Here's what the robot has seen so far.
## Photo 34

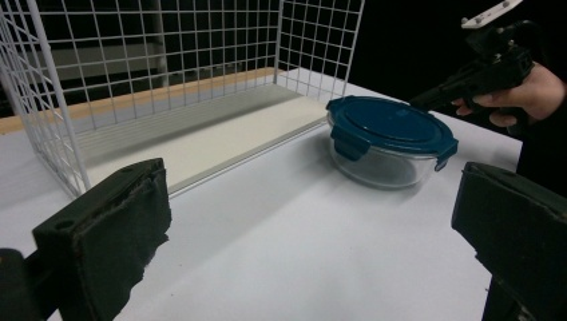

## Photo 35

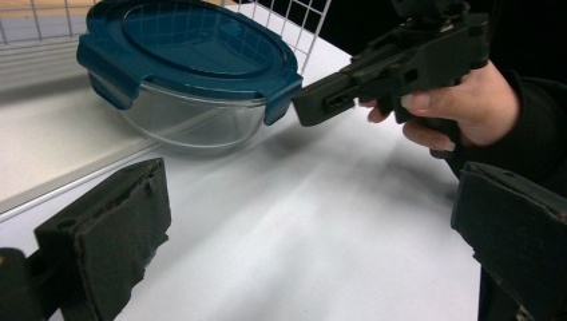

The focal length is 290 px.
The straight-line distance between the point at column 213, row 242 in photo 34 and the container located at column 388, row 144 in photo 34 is 20 cm.
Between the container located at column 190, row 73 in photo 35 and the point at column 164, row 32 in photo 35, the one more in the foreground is the container located at column 190, row 73 in photo 35.
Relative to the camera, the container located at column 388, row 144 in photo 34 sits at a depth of 30 cm.
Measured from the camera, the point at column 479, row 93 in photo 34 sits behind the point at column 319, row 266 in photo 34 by 12 cm.
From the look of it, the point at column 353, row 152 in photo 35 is 32 cm from the camera.
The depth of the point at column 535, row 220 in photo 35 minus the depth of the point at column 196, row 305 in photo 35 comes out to -10 cm.
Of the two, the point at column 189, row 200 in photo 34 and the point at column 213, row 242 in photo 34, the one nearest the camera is the point at column 213, row 242 in photo 34.
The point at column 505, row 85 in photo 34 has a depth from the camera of 34 cm.
